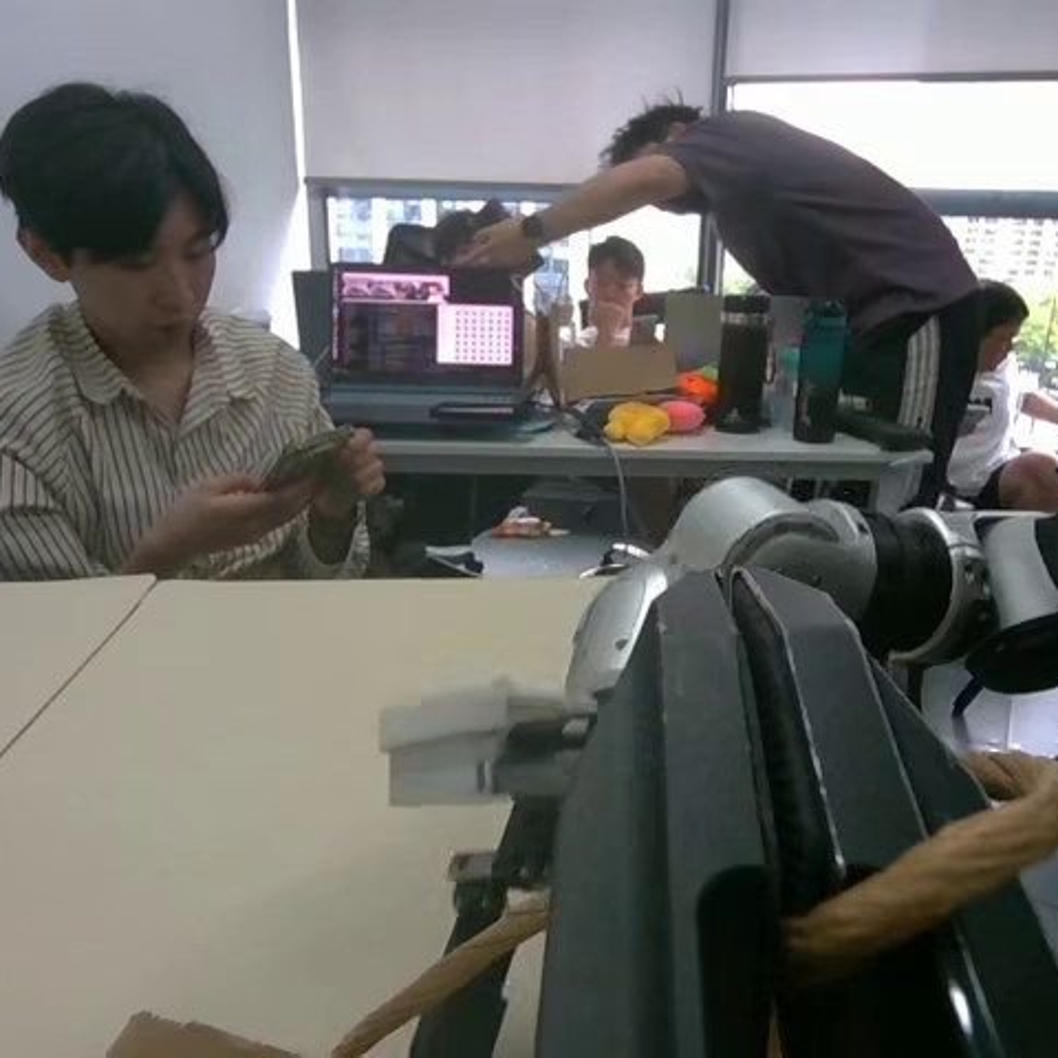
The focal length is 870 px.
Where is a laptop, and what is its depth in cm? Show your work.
Location: (428, 340)
Edge pixels: (333, 346), (523, 346)
Size in pixels = 523 - 333 = 190 px
Actual size ≈ 31.7 cm
Depth = focal length * actual size / size in pixels = 870 * 31.7 / 190 = 145.2 cm
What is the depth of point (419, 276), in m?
1.408
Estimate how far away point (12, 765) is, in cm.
46.1
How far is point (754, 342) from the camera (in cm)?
132.6
